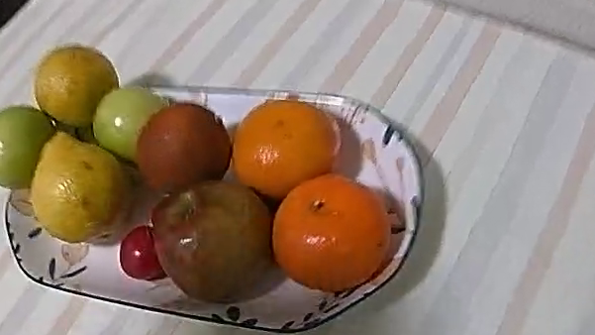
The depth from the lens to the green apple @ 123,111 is 14.1 inches.
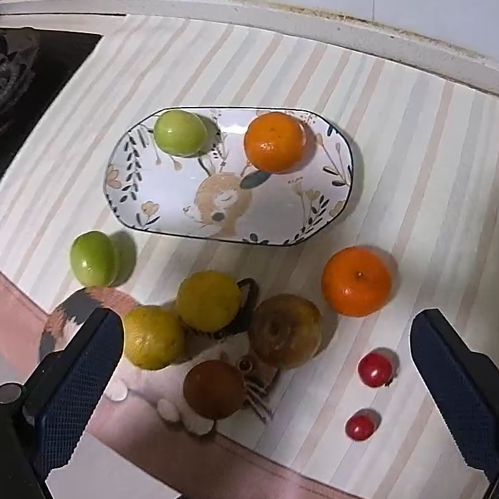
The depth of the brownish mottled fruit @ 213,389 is 11.4 inches.
